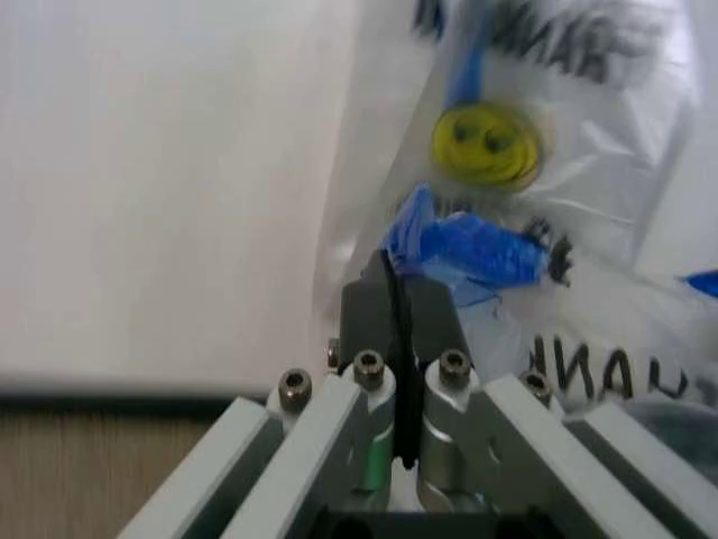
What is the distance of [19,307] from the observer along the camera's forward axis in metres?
0.419

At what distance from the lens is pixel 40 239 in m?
0.390

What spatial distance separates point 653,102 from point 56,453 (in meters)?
0.738

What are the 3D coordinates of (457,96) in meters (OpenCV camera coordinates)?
(0.098, -0.128, 0.353)

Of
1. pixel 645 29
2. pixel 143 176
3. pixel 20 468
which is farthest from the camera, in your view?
pixel 20 468

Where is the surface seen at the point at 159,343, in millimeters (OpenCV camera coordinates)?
(-253, 69, 466)

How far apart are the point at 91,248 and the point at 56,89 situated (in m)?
0.128

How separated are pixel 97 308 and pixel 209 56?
0.882 feet

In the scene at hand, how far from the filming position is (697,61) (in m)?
0.323

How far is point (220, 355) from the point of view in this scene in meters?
0.487

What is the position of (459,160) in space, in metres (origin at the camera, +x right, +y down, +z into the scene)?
(0.106, -0.086, 0.377)

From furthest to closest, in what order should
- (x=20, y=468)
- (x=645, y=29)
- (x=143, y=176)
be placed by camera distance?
(x=20, y=468)
(x=143, y=176)
(x=645, y=29)

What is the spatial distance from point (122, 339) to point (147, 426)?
0.113 m

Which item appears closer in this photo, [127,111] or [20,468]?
[127,111]

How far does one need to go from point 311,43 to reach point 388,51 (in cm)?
8.5

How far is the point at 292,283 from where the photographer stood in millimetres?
456

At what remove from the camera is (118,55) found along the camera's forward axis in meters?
0.331

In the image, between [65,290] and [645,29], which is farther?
[65,290]

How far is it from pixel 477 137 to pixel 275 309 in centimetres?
28.3

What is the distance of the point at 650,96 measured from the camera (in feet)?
1.076

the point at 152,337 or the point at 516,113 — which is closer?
the point at 516,113

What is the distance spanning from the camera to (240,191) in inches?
15.69

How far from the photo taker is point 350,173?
1.142 ft
